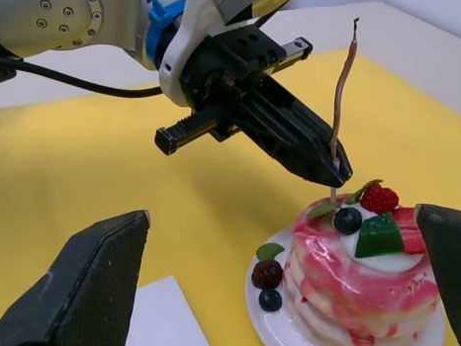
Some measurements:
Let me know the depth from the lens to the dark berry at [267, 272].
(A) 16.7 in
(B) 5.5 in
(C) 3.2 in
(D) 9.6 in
(D) 9.6 in
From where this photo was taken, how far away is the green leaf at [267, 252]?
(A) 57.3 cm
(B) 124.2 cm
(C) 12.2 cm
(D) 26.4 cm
(D) 26.4 cm
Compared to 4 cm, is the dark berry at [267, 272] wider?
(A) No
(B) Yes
(A) No
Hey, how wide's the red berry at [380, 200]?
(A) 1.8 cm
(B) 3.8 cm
(A) 1.8 cm
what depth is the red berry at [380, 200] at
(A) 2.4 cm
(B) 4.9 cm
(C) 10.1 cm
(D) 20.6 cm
(D) 20.6 cm
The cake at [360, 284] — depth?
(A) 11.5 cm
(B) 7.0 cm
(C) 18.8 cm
(C) 18.8 cm
